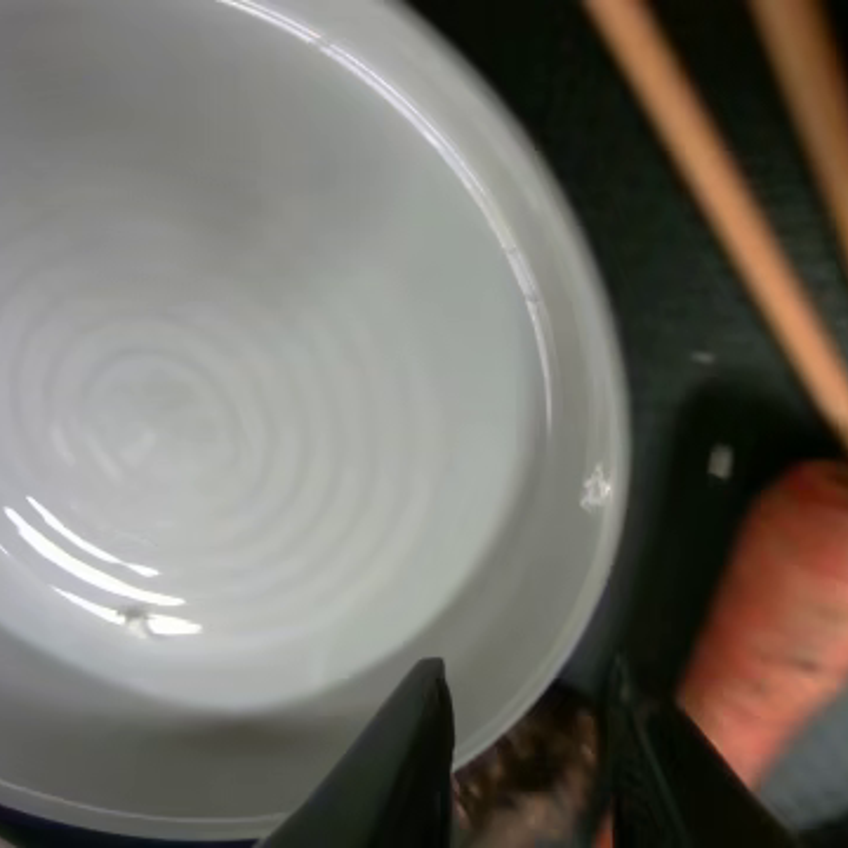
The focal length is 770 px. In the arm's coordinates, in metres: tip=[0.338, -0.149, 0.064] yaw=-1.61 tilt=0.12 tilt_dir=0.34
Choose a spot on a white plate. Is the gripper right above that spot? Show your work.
White plate: at (208, 436)
Where the gripper would land: (548, 477)
Offset right in the picture: about -0.071 m
Offset up in the picture: about 0.007 m
Picture right, in the arm's axes = (cos(yaw), sin(yaw)) = (cos(-1.61), sin(-1.61)) = (-0.039, -0.999)
Picture up, in the arm's axes = (-sin(yaw), cos(yaw)) = (0.999, -0.039)
Move = offset right * picture right + offset up * picture up = -0.071 * (-0.039, -0.999) + 0.007 * (0.999, -0.039) = (0.010, 0.071) m
New position = tip + move = (0.338, -0.149) + (0.010, 0.071) = (0.348, -0.078) m
Length of the move = sqrt(0.010^2 + 0.071^2) = 0.072 m
Lined up (within 0.02 m)? 0.072 >= 0.02, so no
